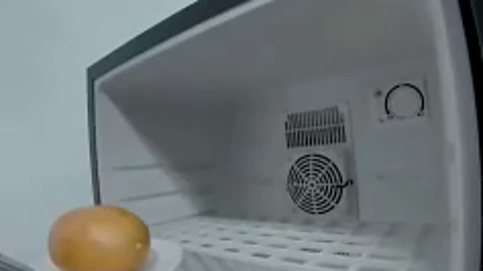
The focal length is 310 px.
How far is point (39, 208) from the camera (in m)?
0.558
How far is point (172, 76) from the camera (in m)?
0.320
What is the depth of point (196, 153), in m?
0.448
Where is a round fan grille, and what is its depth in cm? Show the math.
Position in the image: (312, 161)
Edges: (293, 163), (338, 207)
Apparent span = √((338 − 293)² + (207 − 163)²) = 63 px
True span ≈ 8.3 cm
Distance = focal length × true span ÷ apparent span = 310 × 8.3 ÷ 63 = 40.8 cm
